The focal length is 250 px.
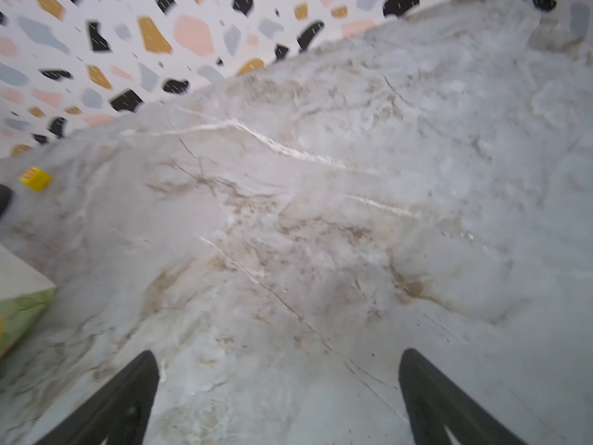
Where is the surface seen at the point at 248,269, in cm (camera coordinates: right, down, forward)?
(-4.7, 4.2, 23.4)

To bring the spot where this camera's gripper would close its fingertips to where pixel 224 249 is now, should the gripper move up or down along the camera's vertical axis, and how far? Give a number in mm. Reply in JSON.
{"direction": "up", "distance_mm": 24}

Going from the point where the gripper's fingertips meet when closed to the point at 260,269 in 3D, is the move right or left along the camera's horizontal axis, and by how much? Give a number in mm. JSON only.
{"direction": "left", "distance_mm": 26}

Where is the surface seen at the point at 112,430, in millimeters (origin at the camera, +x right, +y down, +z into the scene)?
(-52, 55, 66)

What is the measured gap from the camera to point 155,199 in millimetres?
303

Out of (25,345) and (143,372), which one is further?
(25,345)

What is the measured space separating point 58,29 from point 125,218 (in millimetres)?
303

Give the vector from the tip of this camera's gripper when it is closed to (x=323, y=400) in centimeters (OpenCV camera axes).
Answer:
(2.6, 6.6, 8.1)

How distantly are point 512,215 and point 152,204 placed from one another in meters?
0.37

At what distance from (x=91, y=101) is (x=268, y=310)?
49.8 cm

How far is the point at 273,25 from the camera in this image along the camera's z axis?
39.6 centimetres

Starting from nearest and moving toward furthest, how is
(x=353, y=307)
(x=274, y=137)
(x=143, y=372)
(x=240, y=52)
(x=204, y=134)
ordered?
(x=143, y=372) → (x=353, y=307) → (x=274, y=137) → (x=204, y=134) → (x=240, y=52)

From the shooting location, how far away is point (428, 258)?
209 millimetres

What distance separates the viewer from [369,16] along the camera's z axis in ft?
1.35

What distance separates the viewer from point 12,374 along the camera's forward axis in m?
0.23

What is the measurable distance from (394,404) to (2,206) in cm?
56.7

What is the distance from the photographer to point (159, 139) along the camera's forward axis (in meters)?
0.36

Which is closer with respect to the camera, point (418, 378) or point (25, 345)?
point (418, 378)

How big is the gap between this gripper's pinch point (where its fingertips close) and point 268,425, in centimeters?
11.5

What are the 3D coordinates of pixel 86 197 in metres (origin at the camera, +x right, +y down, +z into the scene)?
(-0.299, -0.033, 0.333)

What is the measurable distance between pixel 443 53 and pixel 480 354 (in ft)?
1.08

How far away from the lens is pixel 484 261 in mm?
201

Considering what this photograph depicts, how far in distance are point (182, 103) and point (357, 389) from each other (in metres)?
0.44

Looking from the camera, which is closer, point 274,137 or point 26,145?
point 274,137

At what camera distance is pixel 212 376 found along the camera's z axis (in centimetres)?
19.4

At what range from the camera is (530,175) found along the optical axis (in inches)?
9.00

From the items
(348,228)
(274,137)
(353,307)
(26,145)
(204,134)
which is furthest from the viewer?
(26,145)
